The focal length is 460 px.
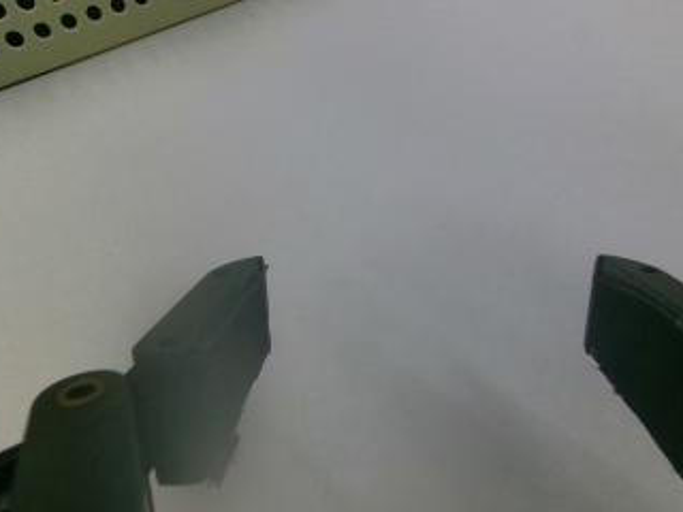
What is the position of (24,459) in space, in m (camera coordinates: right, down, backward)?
(-0.035, 0.023, -0.055)

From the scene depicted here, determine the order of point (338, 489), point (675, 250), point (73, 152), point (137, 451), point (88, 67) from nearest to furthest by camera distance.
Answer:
1. point (137, 451)
2. point (338, 489)
3. point (675, 250)
4. point (73, 152)
5. point (88, 67)

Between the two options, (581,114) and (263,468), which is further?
(581,114)

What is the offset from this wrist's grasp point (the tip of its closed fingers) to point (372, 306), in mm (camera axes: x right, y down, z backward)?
(-9, 8, -43)

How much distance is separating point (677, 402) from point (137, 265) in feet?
0.56

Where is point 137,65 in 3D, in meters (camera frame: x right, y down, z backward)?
(-0.123, -0.116, -0.292)

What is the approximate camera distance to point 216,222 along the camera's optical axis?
0.19 metres

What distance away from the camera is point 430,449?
0.12m

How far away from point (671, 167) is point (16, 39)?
0.35 metres

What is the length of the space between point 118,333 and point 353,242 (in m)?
0.09

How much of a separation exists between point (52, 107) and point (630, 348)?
300 mm

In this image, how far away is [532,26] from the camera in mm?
273

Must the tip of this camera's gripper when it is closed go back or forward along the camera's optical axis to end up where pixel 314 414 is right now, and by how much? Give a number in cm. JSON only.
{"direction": "forward", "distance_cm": 2.2}

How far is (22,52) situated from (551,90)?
0.972 feet

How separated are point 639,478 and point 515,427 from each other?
3.2 cm

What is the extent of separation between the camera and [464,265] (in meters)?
0.16

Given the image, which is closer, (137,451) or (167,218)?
(137,451)

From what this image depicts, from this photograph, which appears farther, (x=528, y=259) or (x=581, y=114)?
(x=581, y=114)

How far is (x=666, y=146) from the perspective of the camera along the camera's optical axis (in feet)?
0.62

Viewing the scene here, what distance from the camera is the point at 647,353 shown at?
75mm

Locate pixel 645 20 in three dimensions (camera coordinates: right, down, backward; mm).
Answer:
(185, -144, -264)

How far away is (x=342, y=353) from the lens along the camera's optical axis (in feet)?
0.47

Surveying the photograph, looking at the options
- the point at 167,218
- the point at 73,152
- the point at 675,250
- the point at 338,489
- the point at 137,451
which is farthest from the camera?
the point at 73,152

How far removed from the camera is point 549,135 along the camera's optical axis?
0.663 feet

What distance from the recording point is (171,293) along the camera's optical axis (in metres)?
0.17

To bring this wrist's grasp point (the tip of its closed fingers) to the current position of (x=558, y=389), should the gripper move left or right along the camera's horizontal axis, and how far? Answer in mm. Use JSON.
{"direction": "right", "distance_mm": 43}

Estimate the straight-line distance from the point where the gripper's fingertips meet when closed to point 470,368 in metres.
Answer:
0.04
